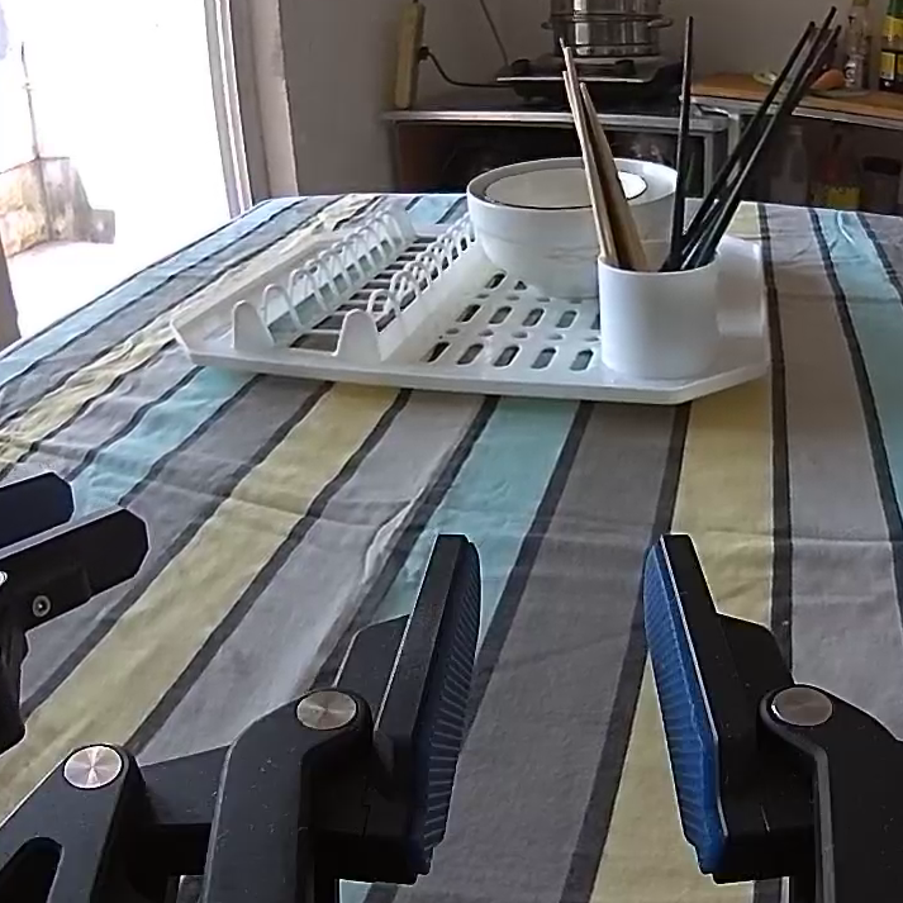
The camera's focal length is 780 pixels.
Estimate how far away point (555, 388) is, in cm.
40.5
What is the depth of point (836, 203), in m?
1.602
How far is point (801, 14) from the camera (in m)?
1.589
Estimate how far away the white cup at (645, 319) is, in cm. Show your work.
Actual span ≈ 6.4 cm
Opposite edges: (599, 319), (718, 319)
Span in the image = 718 - 599 = 119 px
Distance = focal length · actual span / span in the image = 780 · 6.4 / 119 = 41.9 cm
